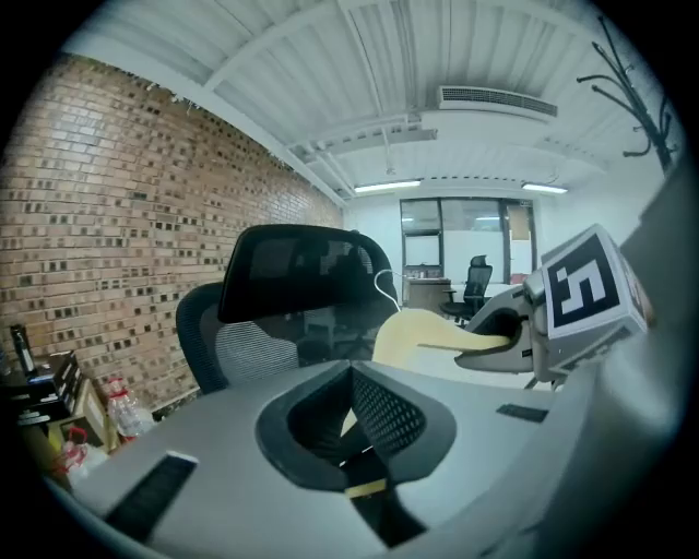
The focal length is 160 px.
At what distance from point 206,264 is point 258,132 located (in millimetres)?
2000

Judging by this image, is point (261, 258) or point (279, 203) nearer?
point (261, 258)

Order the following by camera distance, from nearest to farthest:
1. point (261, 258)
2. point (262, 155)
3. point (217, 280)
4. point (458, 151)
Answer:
point (261, 258)
point (217, 280)
point (262, 155)
point (458, 151)

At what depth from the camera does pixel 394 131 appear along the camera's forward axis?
236.6cm

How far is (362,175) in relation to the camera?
4052 millimetres

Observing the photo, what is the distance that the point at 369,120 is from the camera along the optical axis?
1.959 metres

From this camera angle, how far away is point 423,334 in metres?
0.175

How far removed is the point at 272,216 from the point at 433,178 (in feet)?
14.417

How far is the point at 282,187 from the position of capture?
2472 mm

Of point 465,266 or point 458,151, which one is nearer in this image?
point 458,151

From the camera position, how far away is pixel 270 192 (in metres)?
2.213

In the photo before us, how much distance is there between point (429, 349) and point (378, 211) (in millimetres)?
5473

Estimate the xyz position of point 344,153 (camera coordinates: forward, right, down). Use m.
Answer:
(2.769, -0.118, -2.322)

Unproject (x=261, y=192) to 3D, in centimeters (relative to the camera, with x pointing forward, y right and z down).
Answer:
(204.6, -126.1, -115.7)

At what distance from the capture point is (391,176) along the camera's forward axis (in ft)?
13.508

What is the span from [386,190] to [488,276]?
3.875 m

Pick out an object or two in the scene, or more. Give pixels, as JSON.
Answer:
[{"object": "coat stand", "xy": [650, 126]}]

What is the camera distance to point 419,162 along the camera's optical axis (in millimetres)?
3349
